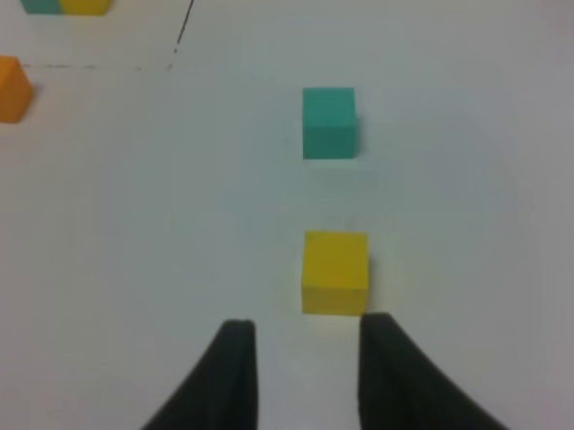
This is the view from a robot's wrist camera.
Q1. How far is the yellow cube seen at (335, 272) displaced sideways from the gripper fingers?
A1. It comes to 3.0 centimeters right.

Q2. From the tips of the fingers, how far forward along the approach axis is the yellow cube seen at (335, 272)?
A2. 20.1 centimeters ahead.

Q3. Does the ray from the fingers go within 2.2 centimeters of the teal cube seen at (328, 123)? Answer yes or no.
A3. no

